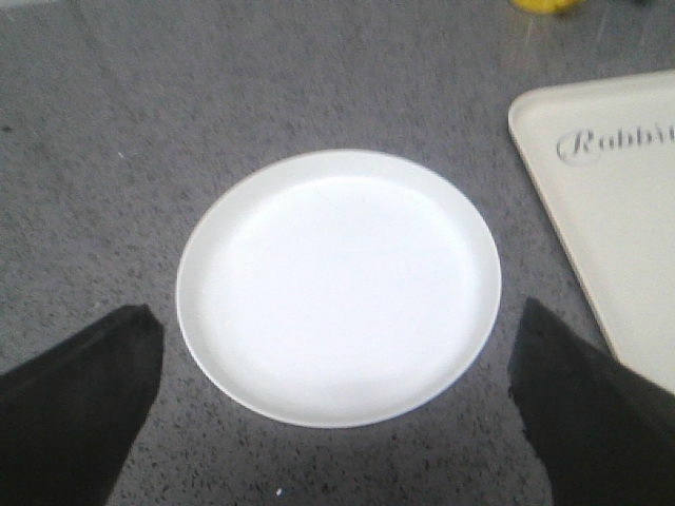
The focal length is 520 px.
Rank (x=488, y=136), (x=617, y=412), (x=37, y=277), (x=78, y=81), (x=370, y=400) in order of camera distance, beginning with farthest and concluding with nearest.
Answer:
1. (x=78, y=81)
2. (x=488, y=136)
3. (x=37, y=277)
4. (x=370, y=400)
5. (x=617, y=412)

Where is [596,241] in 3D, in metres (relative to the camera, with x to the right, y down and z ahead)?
(0.158, 0.008, 0.319)

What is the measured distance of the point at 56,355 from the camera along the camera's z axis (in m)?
0.079

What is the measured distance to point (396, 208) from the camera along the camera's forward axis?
0.349 metres

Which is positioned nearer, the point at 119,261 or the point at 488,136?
the point at 119,261

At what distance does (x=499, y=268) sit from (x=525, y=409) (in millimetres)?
204

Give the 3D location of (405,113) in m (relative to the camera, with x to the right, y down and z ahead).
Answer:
(0.053, -0.092, 0.409)

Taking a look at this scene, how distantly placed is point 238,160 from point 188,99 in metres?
0.090

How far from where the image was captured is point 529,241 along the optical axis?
0.328 metres

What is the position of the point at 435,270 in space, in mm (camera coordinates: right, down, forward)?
(60, 25, 320)

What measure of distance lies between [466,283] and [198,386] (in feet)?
0.542

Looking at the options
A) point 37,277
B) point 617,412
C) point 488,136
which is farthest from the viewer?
point 488,136

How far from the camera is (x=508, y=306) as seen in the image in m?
0.304

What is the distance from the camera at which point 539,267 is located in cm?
31.6

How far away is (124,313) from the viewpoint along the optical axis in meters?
0.093

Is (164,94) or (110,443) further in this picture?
(164,94)

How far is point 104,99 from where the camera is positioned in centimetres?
44.6

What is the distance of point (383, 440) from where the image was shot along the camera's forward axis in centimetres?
26.2

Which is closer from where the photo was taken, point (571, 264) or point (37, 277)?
point (571, 264)

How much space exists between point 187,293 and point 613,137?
30.8 cm

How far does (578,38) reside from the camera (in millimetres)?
448

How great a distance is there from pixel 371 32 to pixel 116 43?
0.244 m

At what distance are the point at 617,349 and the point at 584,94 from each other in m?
0.208
